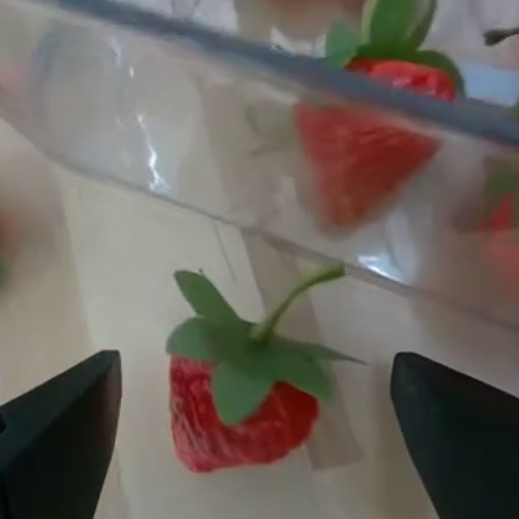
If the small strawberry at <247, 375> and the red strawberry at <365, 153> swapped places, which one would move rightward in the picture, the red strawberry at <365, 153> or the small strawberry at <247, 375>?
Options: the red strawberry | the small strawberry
the small strawberry
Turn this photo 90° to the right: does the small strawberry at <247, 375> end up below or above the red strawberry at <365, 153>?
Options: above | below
above
